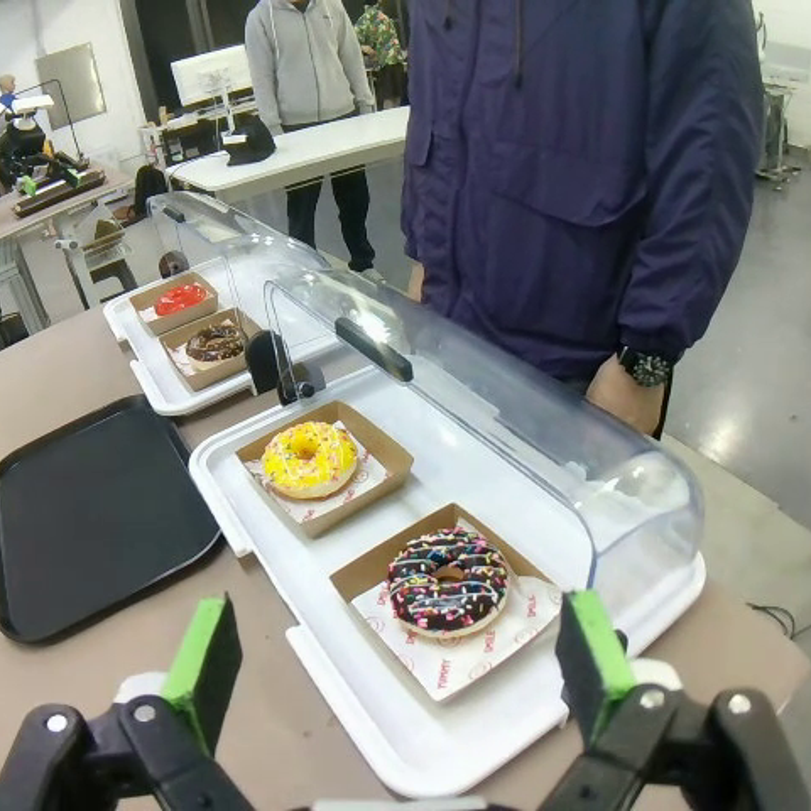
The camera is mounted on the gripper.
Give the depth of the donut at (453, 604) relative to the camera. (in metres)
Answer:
About 0.425 m
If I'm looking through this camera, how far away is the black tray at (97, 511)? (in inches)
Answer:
About 24.6 in
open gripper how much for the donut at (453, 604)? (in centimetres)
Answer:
About 9.0 cm
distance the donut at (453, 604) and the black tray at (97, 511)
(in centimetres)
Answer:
About 41.7 cm
